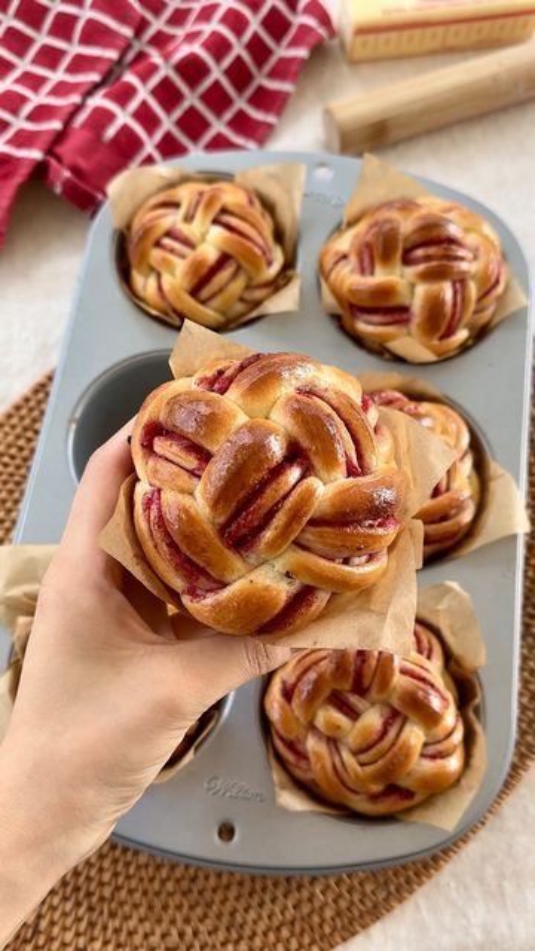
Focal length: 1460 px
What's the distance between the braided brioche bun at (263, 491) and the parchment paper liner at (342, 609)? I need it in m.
0.060 meters

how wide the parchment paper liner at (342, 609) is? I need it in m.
0.116 meters

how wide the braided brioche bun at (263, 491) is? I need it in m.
0.091 meters

